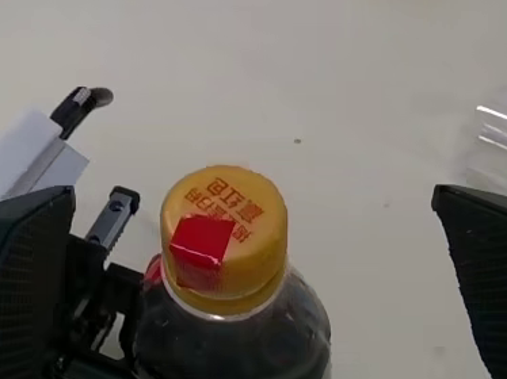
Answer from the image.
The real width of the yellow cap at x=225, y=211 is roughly 2.9 centimeters.
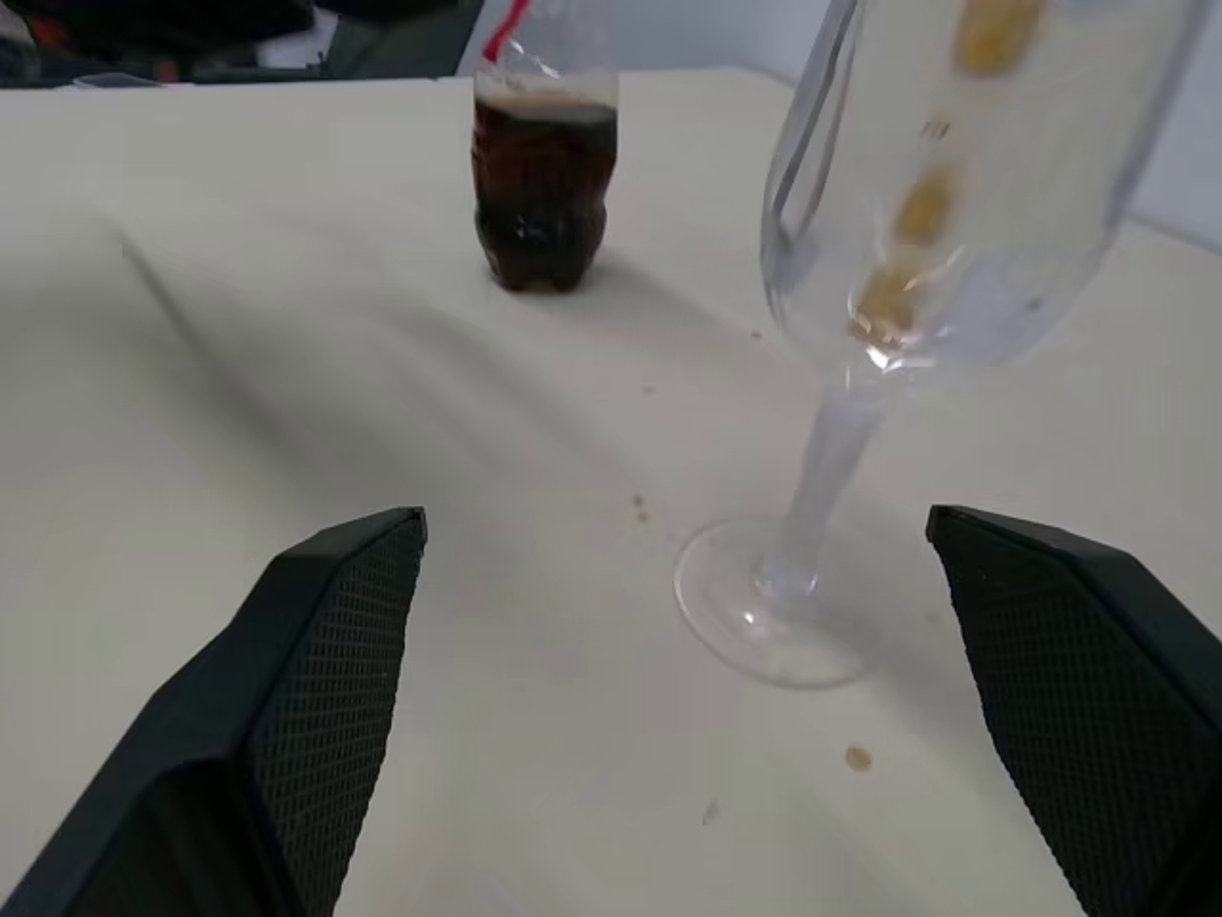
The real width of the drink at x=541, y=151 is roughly 5.9 centimeters.
